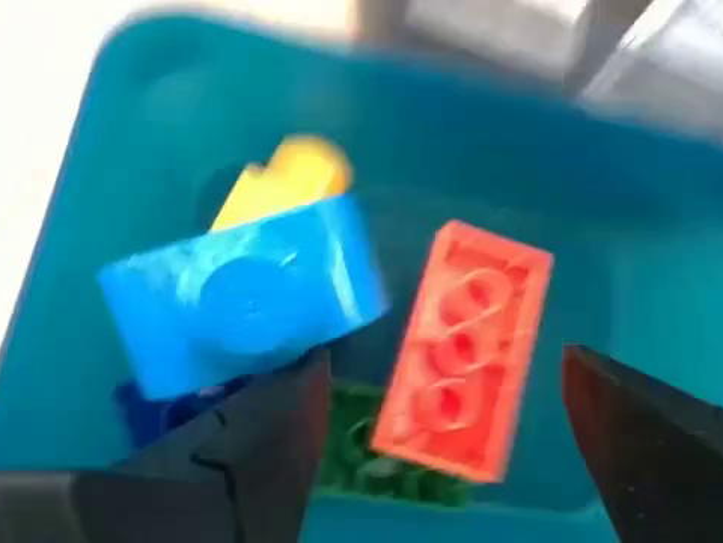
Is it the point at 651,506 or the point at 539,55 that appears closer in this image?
the point at 651,506

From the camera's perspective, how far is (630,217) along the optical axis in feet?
0.587

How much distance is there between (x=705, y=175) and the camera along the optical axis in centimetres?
14.5

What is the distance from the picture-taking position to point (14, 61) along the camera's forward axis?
0.181 m

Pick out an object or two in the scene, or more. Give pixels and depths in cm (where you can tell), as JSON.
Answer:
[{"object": "red brick", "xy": [461, 362], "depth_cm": 13.0}, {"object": "blue brick", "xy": [250, 302]}]

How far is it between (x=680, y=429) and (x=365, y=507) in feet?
0.389

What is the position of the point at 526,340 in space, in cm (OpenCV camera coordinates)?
(4.6, 1.9, 13.2)

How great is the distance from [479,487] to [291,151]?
12.9 centimetres

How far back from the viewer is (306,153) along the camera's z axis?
156mm

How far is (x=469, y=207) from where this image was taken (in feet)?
0.613

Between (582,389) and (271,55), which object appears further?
(271,55)

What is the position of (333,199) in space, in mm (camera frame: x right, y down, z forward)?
(-6, -16, 112)

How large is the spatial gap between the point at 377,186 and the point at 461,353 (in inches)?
3.06

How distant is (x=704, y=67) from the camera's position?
185 millimetres

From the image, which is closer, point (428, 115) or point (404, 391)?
point (404, 391)

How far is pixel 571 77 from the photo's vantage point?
183 millimetres

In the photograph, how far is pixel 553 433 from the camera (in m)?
0.171

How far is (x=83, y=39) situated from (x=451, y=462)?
0.192 m
